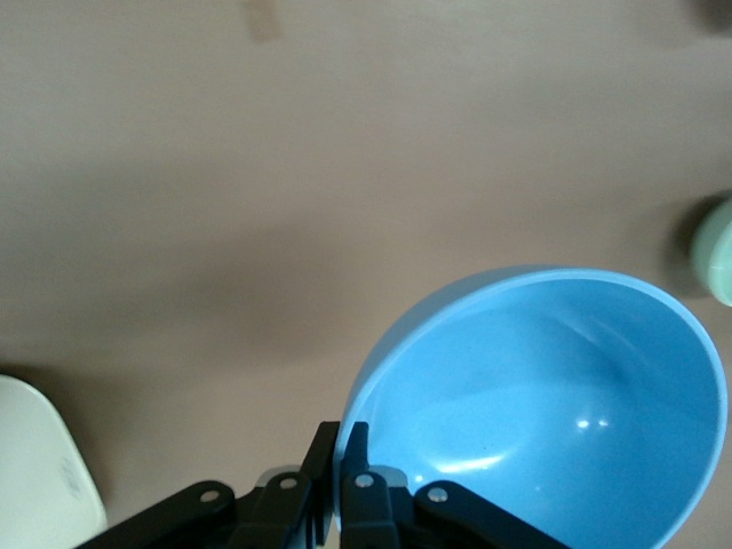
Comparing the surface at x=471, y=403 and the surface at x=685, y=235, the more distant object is the surface at x=685, y=235.
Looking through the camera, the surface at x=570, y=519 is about 17.0 centimeters away.
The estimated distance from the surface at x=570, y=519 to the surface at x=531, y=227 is 33.3 centimeters.
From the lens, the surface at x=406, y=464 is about 17.9 centimeters away.
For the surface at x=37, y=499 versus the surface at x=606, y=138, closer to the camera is the surface at x=37, y=499.
